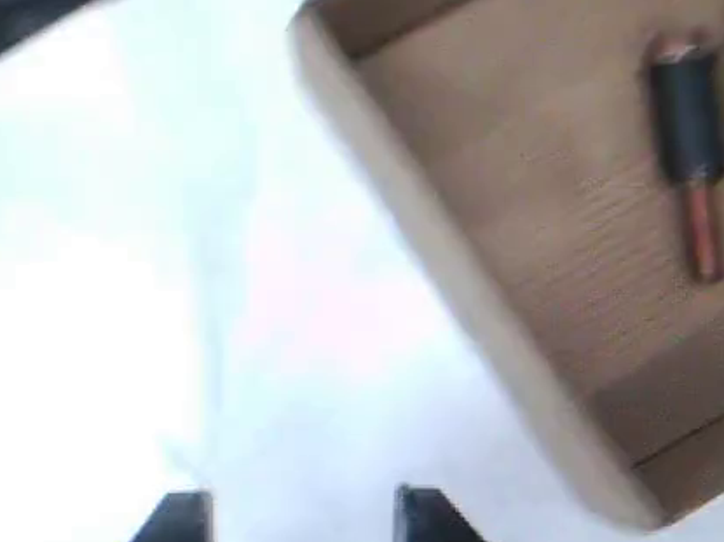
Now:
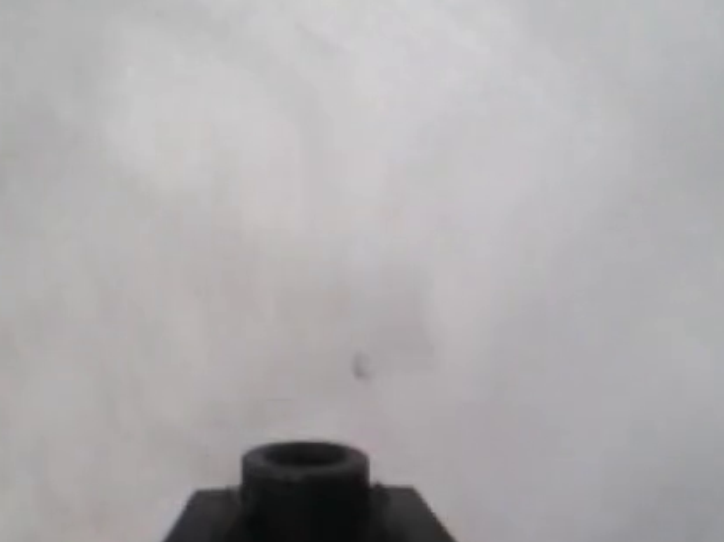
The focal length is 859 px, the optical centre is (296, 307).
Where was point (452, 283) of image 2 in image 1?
out of view
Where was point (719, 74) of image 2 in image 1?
out of view
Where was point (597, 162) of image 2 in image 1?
out of view
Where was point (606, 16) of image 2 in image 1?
out of view
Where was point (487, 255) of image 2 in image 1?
out of view
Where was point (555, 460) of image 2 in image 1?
out of view
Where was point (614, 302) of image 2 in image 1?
out of view
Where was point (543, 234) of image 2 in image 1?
out of view
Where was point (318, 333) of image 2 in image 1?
out of view
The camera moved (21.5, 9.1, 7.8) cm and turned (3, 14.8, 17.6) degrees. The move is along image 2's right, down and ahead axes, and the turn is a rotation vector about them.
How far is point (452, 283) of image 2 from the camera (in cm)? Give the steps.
In image 1: out of view, so can't triangulate
Depth by eye ≈ 22.7 cm
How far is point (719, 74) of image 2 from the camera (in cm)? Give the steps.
In image 1: out of view, so can't triangulate
Depth by eye ≈ 25.3 cm
